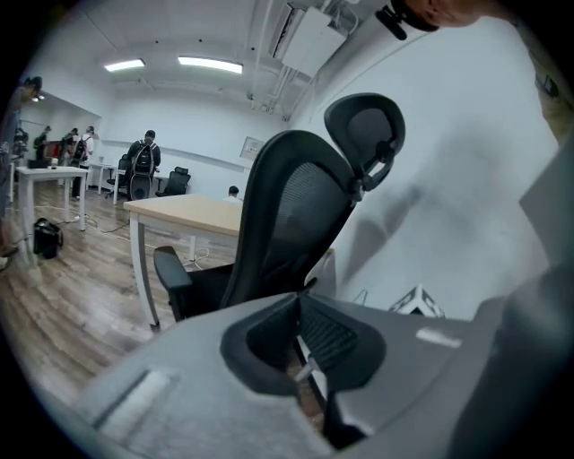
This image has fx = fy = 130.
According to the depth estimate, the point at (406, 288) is 13.1 inches from the camera.
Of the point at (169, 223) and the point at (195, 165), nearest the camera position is the point at (169, 223).
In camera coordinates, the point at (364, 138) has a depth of 10.1 inches.
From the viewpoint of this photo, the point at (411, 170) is 15.2 inches away.
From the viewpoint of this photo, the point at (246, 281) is 9.9 inches away.
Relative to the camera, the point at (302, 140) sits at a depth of 6.6 inches.
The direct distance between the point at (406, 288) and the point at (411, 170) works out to 16.5 inches.
